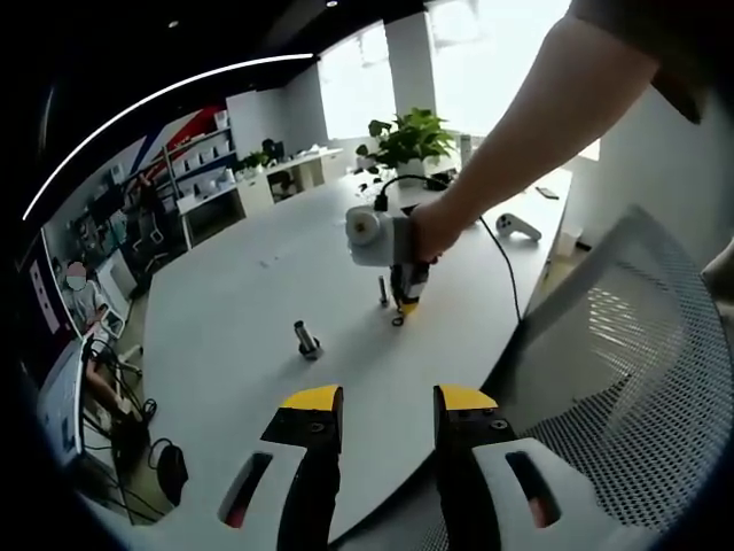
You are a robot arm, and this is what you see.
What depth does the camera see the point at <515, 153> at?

Approximately 0.6 feet.

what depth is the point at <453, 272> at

Maybe 1.6 feet.

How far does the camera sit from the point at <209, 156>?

About 12.1 feet from the camera.

